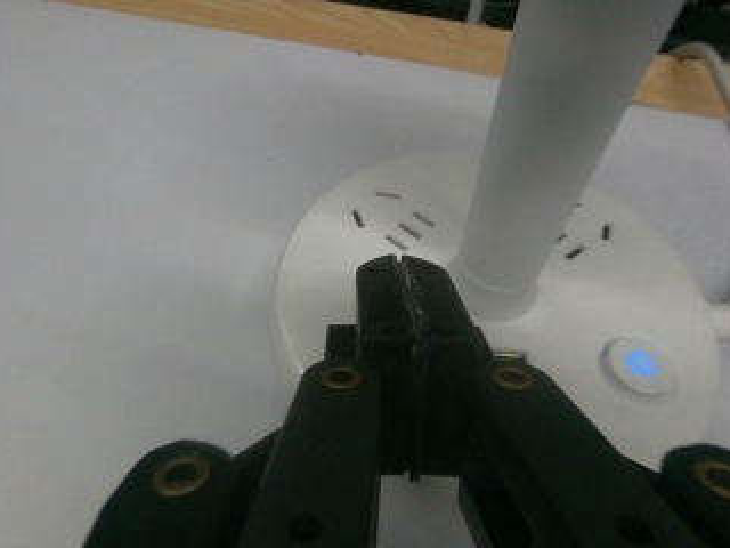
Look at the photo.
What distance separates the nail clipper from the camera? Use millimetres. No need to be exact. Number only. No nail clipper visible.
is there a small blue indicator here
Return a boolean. True
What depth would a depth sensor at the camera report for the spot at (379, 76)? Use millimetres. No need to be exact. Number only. 252
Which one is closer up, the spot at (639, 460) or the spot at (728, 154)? spot at (639, 460)
